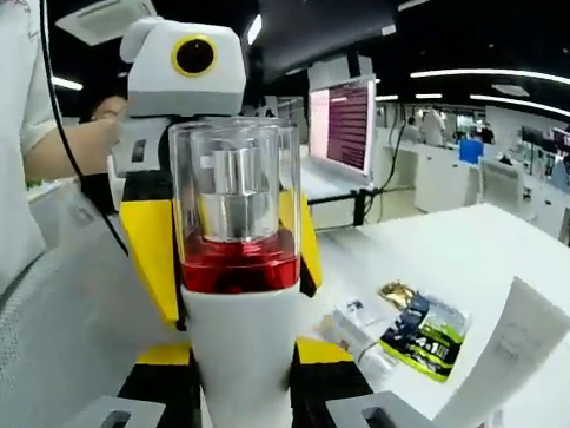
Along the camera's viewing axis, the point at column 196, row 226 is 7 cm out.
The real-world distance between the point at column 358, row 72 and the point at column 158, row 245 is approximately 69 cm.
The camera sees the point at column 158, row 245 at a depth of 8 cm.
